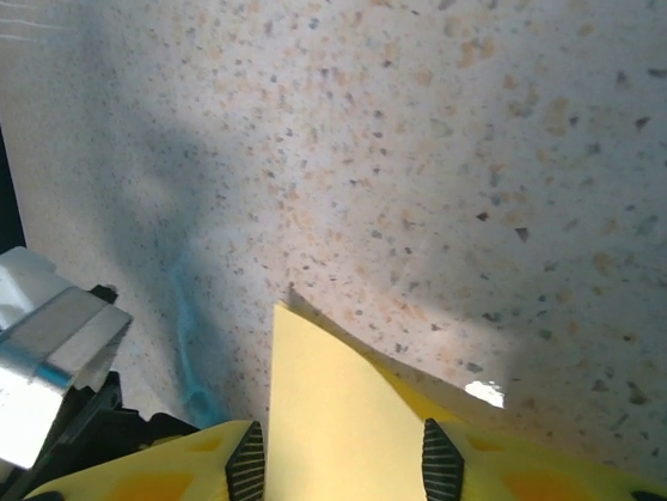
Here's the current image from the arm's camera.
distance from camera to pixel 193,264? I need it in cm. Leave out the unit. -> 20.0
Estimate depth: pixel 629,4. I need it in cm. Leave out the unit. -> 6.6
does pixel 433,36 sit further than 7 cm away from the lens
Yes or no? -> Yes
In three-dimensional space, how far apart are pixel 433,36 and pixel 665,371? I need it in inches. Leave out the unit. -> 2.8
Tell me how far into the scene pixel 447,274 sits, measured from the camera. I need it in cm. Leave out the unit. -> 9.9
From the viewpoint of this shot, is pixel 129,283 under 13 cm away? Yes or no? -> No
